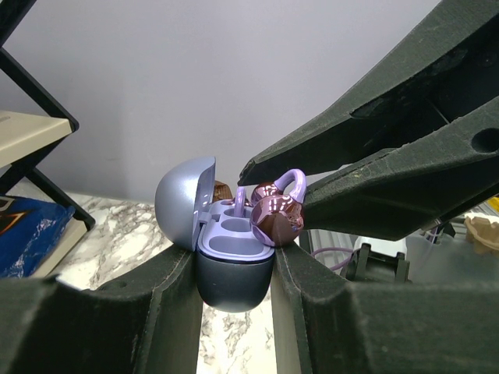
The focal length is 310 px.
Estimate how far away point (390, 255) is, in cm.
41.0
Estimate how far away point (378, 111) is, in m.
0.12
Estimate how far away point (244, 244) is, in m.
0.10
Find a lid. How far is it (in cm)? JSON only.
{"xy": [184, 191], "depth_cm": 9.7}
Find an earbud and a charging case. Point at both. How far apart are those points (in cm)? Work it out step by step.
Earbud: pixel (276, 221), depth ≈ 9.6 cm
Charging case: pixel (235, 262), depth ≈ 9.5 cm
Offset across the image ≈ 1.8 cm
Depth offset = 9.6 − 9.5 = 0.1 cm
Straight-line distance = √(offset across the image² + depth offset²) = √(1.8² + 0.1²) = 1.8 cm
